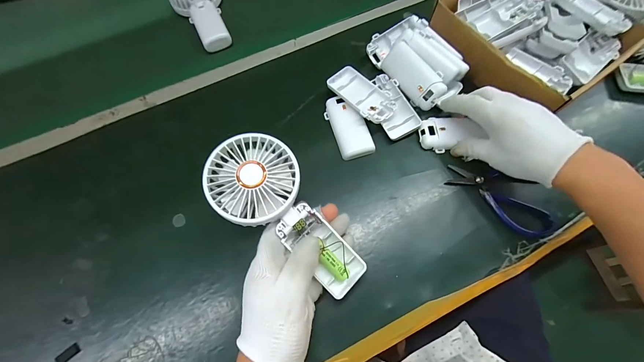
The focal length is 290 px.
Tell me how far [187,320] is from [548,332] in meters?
1.14

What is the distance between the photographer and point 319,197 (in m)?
0.35

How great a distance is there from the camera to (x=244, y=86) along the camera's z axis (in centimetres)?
41.8

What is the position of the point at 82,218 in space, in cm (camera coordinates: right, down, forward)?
(-29.7, 4.6, 35.9)

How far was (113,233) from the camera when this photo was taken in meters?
0.35

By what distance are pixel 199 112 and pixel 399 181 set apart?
0.30m

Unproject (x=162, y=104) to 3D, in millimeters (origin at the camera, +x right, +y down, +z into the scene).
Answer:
(-231, -111, 417)

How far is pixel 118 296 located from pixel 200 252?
0.10 metres

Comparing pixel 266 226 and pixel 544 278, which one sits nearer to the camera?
pixel 266 226

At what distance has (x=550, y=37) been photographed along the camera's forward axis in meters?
0.36

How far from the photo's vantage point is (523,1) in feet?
1.26

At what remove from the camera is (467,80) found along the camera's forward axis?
415 mm

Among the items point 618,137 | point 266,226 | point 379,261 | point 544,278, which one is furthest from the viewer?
point 544,278

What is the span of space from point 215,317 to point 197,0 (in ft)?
1.60

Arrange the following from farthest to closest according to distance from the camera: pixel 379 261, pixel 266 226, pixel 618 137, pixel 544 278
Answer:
pixel 544 278 > pixel 618 137 > pixel 379 261 > pixel 266 226

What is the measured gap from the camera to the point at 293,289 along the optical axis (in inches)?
9.47

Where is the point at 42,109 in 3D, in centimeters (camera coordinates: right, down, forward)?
(-45.8, -11.7, 47.3)

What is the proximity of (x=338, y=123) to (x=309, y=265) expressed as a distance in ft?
0.65

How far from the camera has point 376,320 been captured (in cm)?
30.8

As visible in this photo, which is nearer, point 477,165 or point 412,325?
point 412,325

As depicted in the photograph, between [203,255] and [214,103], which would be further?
[214,103]

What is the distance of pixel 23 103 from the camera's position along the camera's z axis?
0.46 metres

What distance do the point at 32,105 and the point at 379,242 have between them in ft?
1.92
